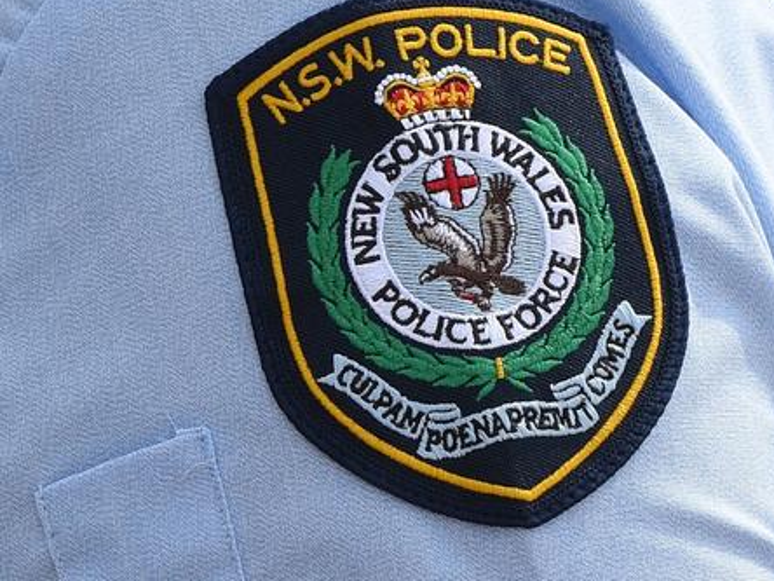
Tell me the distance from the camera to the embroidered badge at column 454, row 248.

607mm

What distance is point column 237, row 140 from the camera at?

604mm

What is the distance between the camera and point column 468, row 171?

610mm

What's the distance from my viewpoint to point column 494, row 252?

609mm

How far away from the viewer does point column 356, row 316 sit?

604mm

